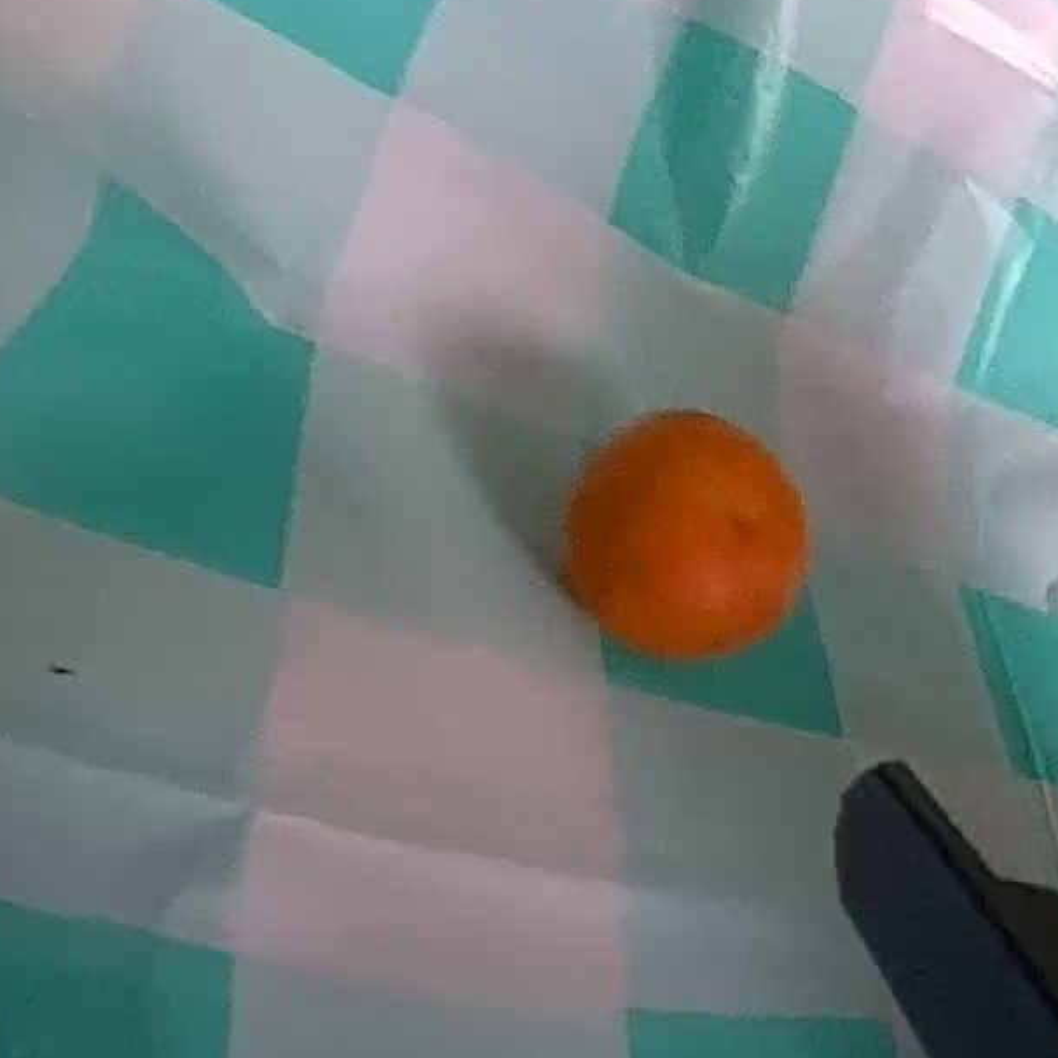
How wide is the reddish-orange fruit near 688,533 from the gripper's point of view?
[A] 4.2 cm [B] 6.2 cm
[A]
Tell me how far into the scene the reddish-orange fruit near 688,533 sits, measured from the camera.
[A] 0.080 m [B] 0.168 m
[B]
